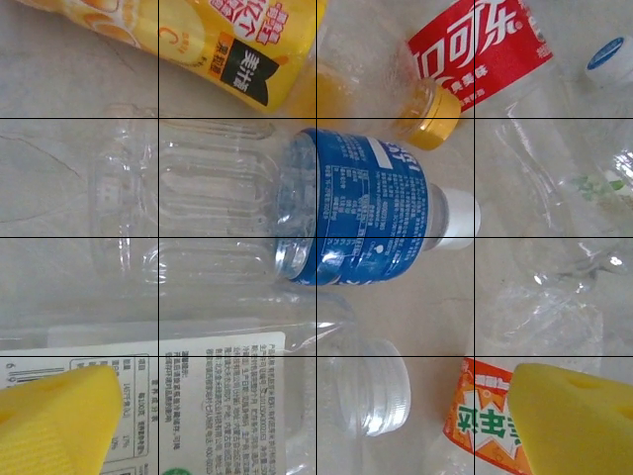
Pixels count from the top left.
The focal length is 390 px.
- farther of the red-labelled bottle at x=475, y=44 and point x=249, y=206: the red-labelled bottle at x=475, y=44
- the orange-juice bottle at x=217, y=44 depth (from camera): 0.143 m
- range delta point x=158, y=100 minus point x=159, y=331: 0.056 m
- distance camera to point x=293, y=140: 0.143 m
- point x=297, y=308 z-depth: 0.192 m
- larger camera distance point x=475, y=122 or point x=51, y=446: point x=475, y=122
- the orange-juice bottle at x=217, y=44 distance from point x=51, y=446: 0.132 m
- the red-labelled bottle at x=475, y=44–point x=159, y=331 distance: 0.180 m
